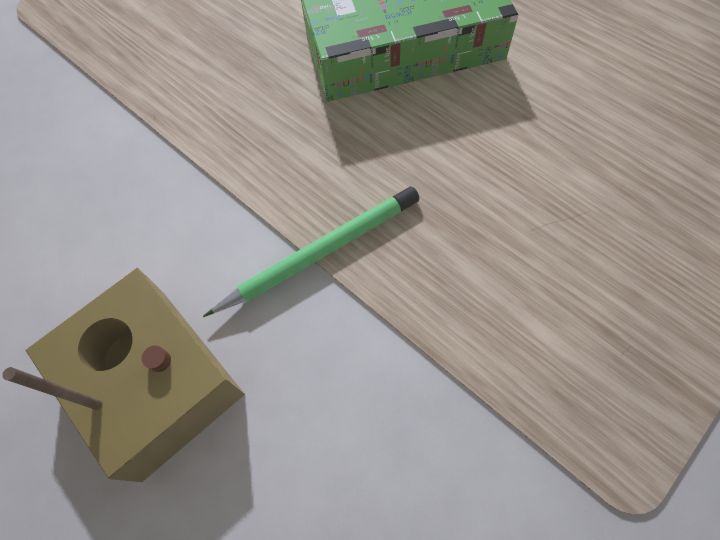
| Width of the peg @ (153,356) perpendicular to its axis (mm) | 10 |
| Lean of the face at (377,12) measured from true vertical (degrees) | 90 |
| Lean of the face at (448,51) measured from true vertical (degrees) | 0 |
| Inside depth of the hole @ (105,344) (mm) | 25 |
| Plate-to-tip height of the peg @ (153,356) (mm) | 7 |
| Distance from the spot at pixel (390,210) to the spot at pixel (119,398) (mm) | 158 |
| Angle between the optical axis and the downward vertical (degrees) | 24 |
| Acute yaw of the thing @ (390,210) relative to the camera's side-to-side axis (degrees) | 32 |
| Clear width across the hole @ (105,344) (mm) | 24 |
